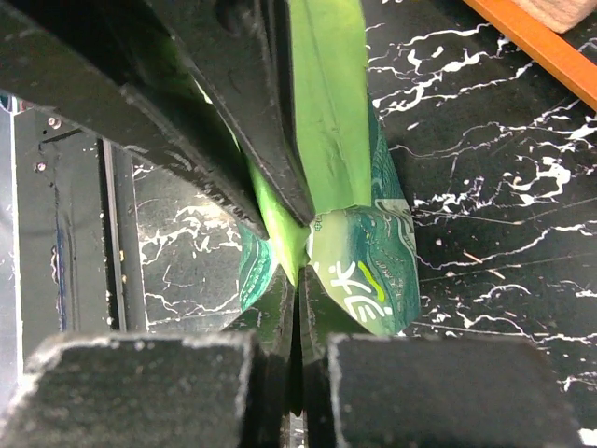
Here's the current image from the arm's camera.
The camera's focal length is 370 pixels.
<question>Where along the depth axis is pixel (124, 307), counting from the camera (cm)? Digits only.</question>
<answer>38.1</answer>
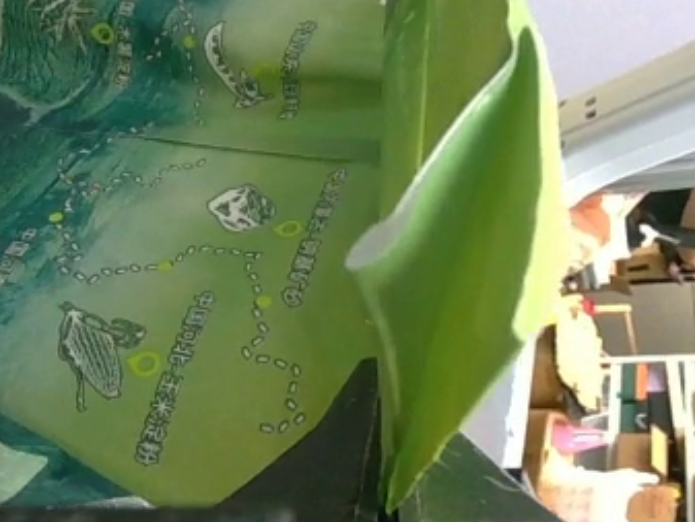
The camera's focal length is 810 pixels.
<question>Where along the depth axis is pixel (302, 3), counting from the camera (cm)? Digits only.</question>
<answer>18.8</answer>
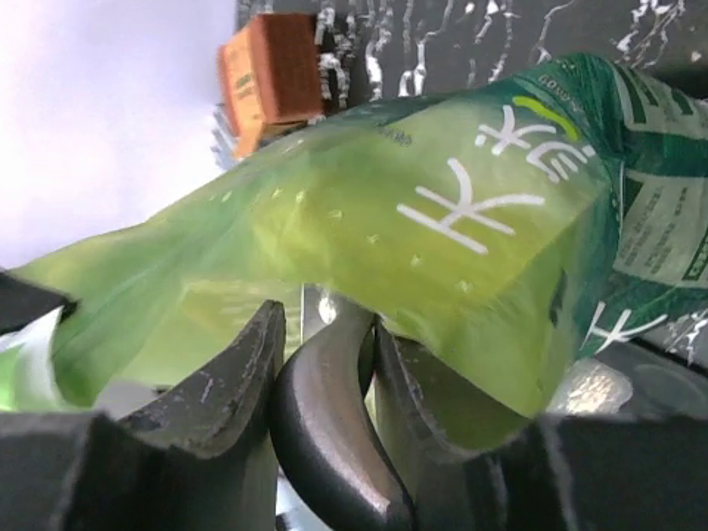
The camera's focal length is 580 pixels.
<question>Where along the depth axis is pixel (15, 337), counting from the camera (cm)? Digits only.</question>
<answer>19.0</answer>
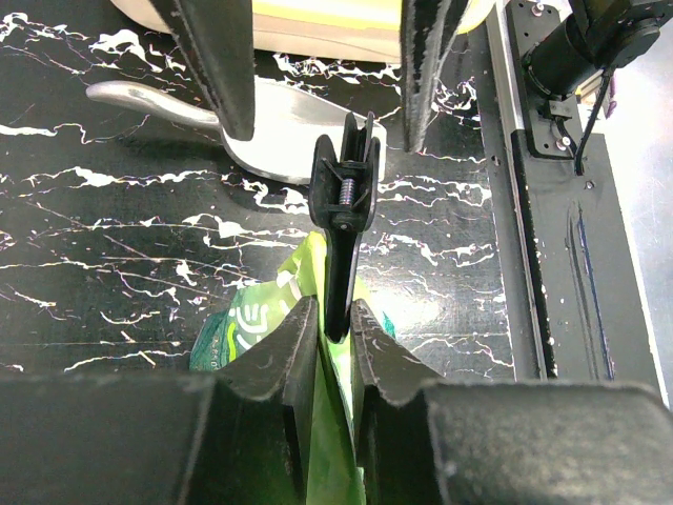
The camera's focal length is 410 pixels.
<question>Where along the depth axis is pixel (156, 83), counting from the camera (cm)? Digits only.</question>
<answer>34.8</answer>
